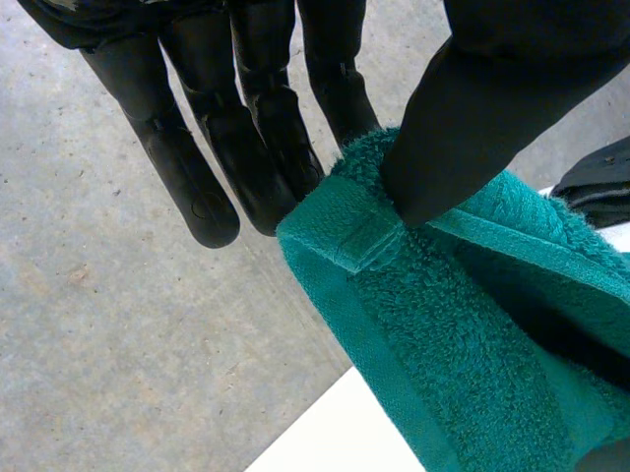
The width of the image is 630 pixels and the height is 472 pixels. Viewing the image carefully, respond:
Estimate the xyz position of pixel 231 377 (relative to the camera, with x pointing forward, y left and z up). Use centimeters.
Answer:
(64.8, 14.2, -23.2)

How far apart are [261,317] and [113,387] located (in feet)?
0.819

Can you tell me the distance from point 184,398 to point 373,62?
773mm

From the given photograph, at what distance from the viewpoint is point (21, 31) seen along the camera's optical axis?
1.997 feet

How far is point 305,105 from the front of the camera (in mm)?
776

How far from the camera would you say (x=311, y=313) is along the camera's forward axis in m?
0.720

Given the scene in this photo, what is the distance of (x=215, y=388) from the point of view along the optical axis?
635 millimetres

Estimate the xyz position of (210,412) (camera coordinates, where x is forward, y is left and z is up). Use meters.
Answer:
(0.627, 0.173, -0.283)

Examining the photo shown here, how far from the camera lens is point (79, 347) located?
57.4 centimetres

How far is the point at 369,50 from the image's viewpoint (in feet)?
2.818

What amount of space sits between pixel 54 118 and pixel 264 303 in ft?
1.482

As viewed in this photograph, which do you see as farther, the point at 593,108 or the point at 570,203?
the point at 593,108

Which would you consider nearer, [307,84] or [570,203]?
[570,203]

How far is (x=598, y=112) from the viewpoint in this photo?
3.750 feet

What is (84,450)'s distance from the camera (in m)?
0.557

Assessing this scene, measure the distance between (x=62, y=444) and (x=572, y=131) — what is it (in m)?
1.355

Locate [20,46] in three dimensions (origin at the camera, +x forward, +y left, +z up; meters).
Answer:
(0.604, 0.466, 0.304)

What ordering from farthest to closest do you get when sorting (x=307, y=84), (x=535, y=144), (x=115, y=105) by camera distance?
(x=535, y=144) > (x=307, y=84) > (x=115, y=105)

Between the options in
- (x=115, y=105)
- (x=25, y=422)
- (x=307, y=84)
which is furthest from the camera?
(x=307, y=84)

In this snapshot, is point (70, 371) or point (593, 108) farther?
point (593, 108)

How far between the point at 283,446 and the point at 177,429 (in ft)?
0.561

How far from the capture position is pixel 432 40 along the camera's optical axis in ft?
3.064

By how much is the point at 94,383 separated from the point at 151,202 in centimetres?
29.4
